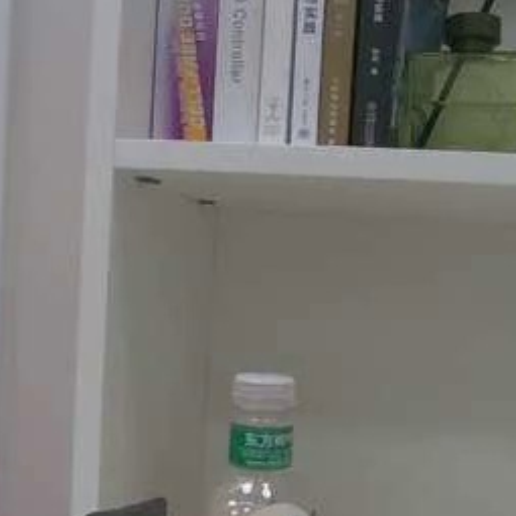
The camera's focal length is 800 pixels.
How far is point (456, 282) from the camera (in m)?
0.692
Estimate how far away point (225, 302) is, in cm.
72.3
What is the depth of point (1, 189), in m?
0.753
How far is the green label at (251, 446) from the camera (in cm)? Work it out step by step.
Physical size ≈ 3.8 cm
Edges: (229, 446), (290, 448)
Apparent size = √((290 − 229)² + (448 − 446)²) = 61 px
Depth = focal length × physical size ÷ apparent size = 800 × 3.8 ÷ 61 = 49.8 cm
